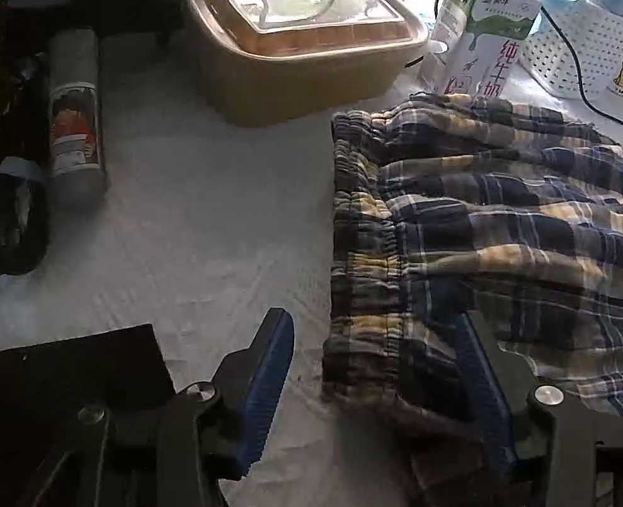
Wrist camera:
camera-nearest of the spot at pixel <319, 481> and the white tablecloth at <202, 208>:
the spot at pixel <319, 481>
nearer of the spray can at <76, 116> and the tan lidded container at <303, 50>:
the spray can
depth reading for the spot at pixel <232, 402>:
0.080 m
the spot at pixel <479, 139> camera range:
0.178 m
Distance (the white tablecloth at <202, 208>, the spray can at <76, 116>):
0.084 m
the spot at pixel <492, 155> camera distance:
0.176 m
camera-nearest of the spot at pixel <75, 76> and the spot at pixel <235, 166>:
the spot at pixel <75, 76>
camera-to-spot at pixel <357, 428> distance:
0.144 m
